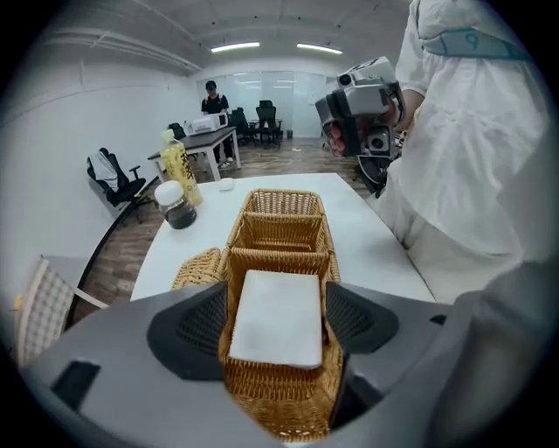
What is the distance between the camera and the spot at x=244, y=186? Answer in metres. Just the number.
0.425
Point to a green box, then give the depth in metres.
Not found.
How far do you reckon the wicker box at x=280, y=230 is from the spot at x=302, y=283? Answer in metres. Just the number.
0.099
